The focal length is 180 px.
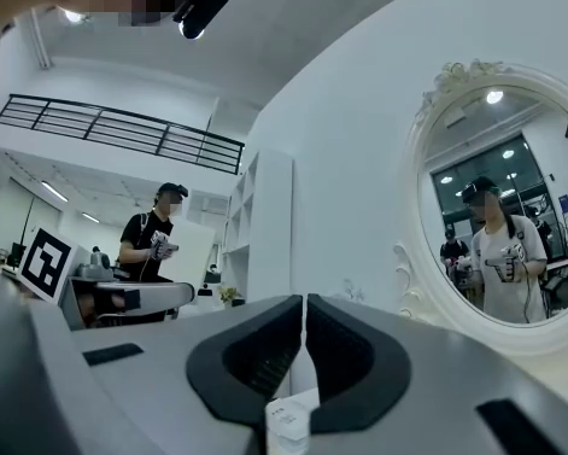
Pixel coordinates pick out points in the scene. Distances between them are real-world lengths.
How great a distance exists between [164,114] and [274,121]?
10.114 ft

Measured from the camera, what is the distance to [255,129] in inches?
112.83

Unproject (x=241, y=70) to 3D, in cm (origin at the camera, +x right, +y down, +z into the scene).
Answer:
(-114.2, -368.9, 345.1)

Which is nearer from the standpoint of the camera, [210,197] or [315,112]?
[315,112]

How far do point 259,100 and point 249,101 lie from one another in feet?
0.959

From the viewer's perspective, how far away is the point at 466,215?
1.029 ft

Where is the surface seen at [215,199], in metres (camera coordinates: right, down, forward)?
(-1.374, -0.530, 3.549)

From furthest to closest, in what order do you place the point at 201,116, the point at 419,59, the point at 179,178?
the point at 201,116 > the point at 179,178 > the point at 419,59

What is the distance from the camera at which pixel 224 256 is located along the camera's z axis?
1.702 metres

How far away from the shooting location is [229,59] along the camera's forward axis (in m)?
3.175

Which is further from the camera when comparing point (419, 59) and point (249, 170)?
point (249, 170)

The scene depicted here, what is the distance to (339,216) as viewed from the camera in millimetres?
712

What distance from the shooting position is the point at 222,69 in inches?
132.12

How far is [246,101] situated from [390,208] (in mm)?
5092

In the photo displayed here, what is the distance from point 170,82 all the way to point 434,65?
212.58 inches

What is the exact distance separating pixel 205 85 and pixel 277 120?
3.529 metres

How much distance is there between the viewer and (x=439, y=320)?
12.10 inches

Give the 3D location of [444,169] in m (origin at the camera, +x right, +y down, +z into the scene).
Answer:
(0.429, -0.148, 0.362)

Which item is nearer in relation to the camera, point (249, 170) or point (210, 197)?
point (249, 170)

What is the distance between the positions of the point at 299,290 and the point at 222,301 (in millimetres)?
771

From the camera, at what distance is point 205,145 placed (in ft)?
11.521

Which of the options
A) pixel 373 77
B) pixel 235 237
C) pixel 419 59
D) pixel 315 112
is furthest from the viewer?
pixel 235 237

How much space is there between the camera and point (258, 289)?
931mm
